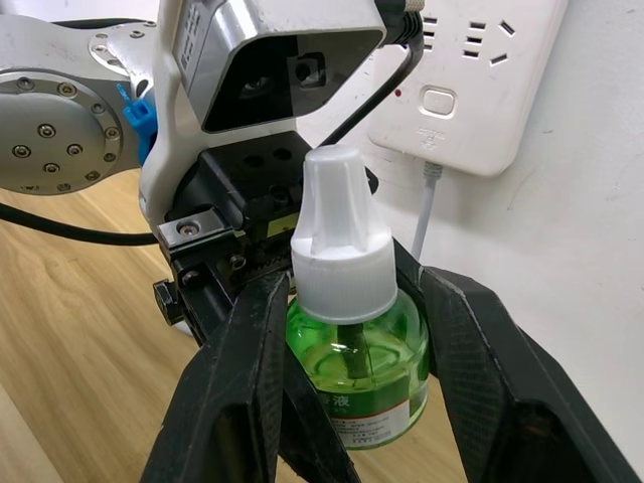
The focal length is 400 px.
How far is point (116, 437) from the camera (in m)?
0.252
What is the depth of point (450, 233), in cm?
29.3
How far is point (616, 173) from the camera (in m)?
0.210
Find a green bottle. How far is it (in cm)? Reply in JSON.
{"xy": [356, 331], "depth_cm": 9.7}
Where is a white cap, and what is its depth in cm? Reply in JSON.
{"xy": [340, 244], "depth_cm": 9.3}
